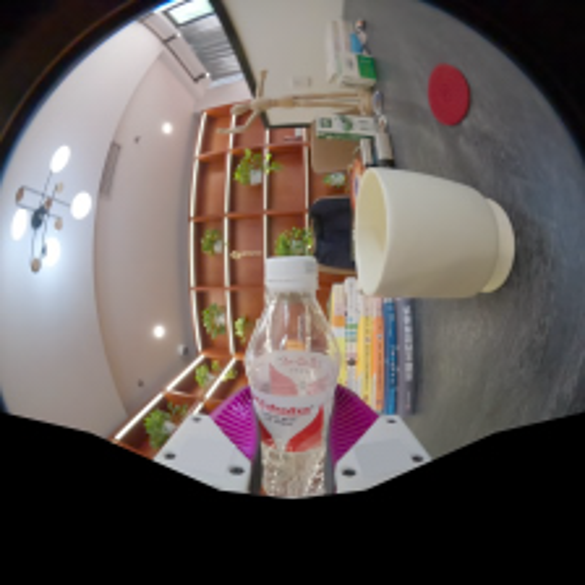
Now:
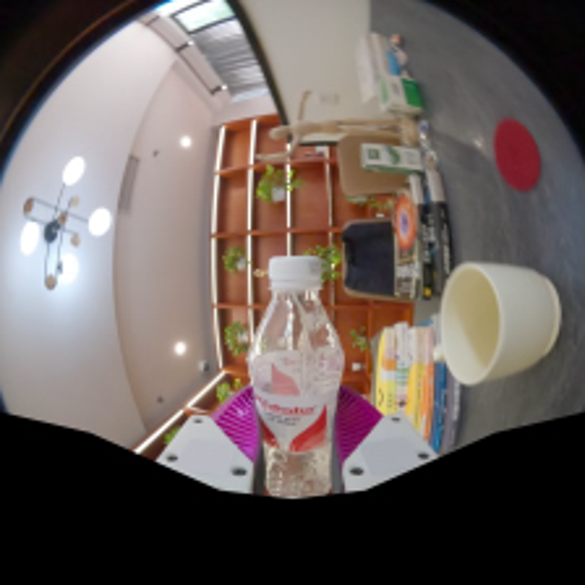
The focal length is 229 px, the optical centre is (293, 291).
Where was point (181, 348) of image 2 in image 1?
[160, 332]
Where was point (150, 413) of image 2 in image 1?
[130, 398]
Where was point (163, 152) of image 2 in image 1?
[144, 139]
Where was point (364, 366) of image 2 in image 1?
hidden
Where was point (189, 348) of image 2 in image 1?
[168, 332]
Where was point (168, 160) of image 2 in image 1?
[149, 146]
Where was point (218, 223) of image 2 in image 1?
[196, 207]
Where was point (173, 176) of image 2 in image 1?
[153, 161]
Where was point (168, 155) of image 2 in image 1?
[149, 141]
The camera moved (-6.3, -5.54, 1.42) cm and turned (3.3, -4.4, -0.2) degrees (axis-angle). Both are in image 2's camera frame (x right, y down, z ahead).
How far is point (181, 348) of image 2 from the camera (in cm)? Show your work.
In image 1: (160, 332)
Lens distortion: too large to triangulate
Depth by eye ≈ 208.5 cm
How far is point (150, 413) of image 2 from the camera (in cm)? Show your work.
In image 1: (130, 398)
Lens distortion: too large to triangulate
Depth by eye ≈ 148.8 cm
